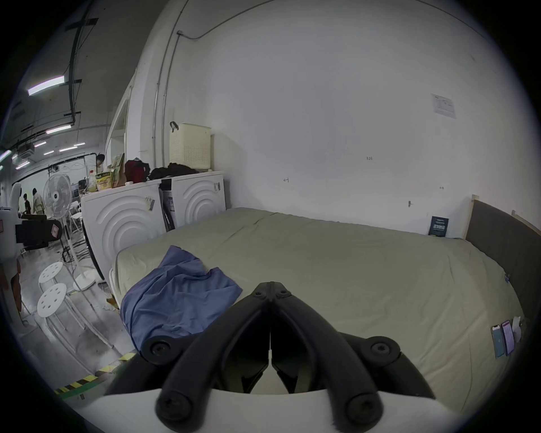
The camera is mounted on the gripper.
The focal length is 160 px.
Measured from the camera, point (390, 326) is 27.1 centimeters away.
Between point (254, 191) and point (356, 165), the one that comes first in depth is point (356, 165).
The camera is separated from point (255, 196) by 148.8 centimeters.
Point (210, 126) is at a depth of 155.6 centimeters.
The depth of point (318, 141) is 108.3 centimeters.
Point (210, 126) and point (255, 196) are 99.5 centimeters apart.
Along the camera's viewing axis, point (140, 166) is 78.5 centimeters out.
